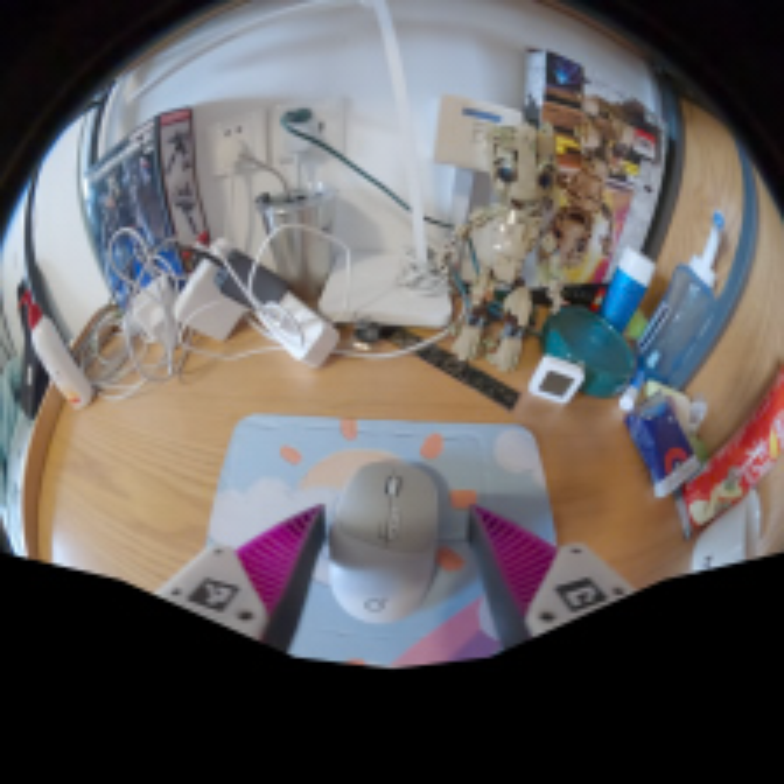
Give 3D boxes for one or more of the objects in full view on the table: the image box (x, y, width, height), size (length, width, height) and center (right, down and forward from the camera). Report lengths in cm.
white power strip: [280, 294, 60, 74], [7.3, 4.1, 5.0], [-9.0, -5.1, 28.9] cm

